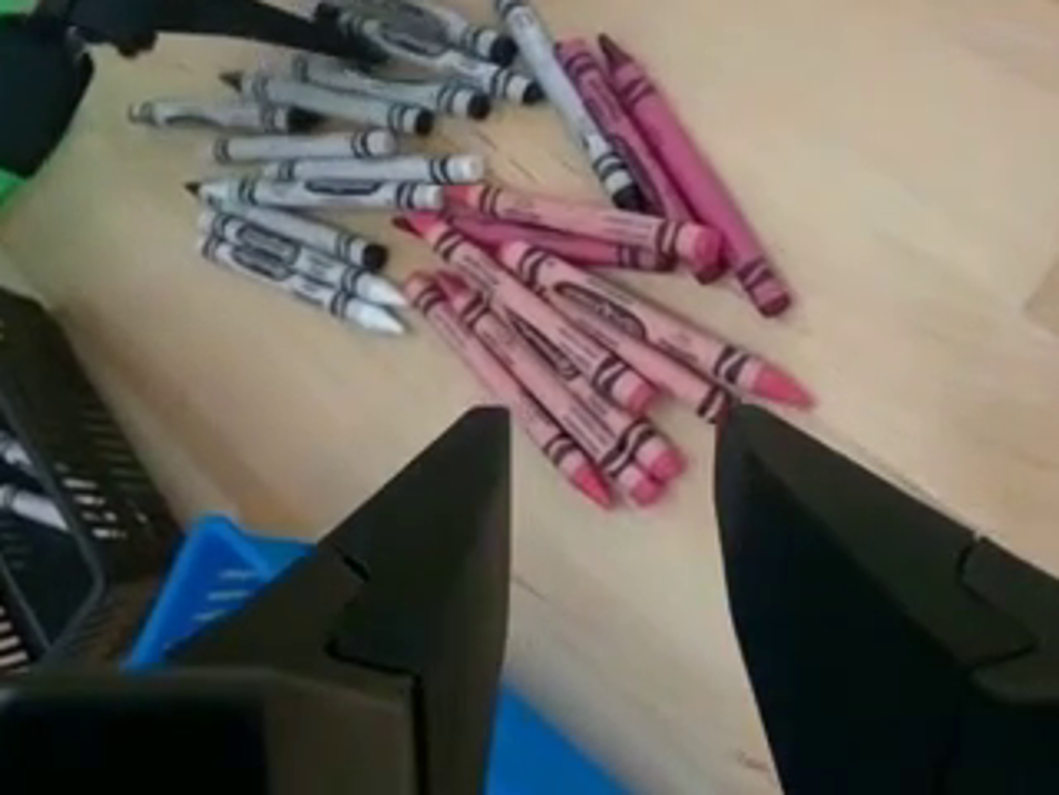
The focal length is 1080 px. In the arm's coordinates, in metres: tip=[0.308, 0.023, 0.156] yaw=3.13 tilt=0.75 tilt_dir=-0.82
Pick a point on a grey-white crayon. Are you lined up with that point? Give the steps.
Grey-white crayon: pixel (524, 24)
Going straight down, the gripper lands at: (953, 433)
Gap right in the picture ≈ -0.109 m
Gap up in the picture ≈ 0.117 m
Picture right, in the arm's axes = (cos(yaw), sin(yaw)) = (cos(3.13), sin(3.13)) = (-1.000, 0.012)
Picture up, in the arm's axes = (-sin(yaw), cos(yaw)) = (-0.012, -1.000)
Move = gap right × picture right + gap up × picture up = -0.109 × (-1.000, 0.012) + 0.117 × (-0.012, -1.000) = (0.108, -0.118) m
Target = tip + move = (0.308, 0.023) + (0.108, -0.118) = (0.416, -0.095) m
Distance to move = √(0.108² + (-0.118)²) = 0.160 m
Lined up (within 0.02 m)? 0.160 ≥ 0.02, so no
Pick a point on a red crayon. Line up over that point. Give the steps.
Red crayon: pixel (421, 289)
Going straight down, the gripper lands at: (953, 433)
Gap right in the picture ≈ -0.144 m
Gap up in the picture ≈ 0.041 m
Picture right, in the arm's axes = (cos(yaw), sin(yaw)) = (cos(3.13), sin(3.13)) = (-1.000, 0.012)
Picture up, in the arm's axes = (-sin(yaw), cos(yaw)) = (-0.012, -1.000)
Move = gap right × picture right + gap up × picture up = -0.144 × (-1.000, 0.012) + 0.041 × (-0.012, -1.000) = (0.144, -0.043) m
Target = tip + move = (0.308, 0.023) + (0.144, -0.043) = (0.452, -0.020) m
Distance to move = √(0.144² + (-0.043)²) = 0.150 m
Lined up to begin with (within 0.02 m)? 0.150 ≥ 0.02, so no
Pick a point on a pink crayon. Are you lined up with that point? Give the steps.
Pink crayon: pixel (643, 101)
Going straight down, the gripper lands at: (953, 433)
Gap right in the picture ≈ -0.073 m
Gap up in the picture ≈ 0.088 m
Picture right, in the arm's axes = (cos(yaw), sin(yaw)) = (cos(3.13), sin(3.13)) = (-1.000, 0.012)
Picture up, in the arm's axes = (-sin(yaw), cos(yaw)) = (-0.012, -1.000)
Move = gap right × picture right + gap up × picture up = -0.073 × (-1.000, 0.012) + 0.088 × (-0.012, -1.000) = (0.072, -0.089) m
Target = tip + move = (0.308, 0.023) + (0.072, -0.089) = (0.380, -0.066) m
Distance to move = √(0.072² + (-0.089)²) = 0.114 m
Lined up (within 0.02 m)? 0.114 ≥ 0.02, so no
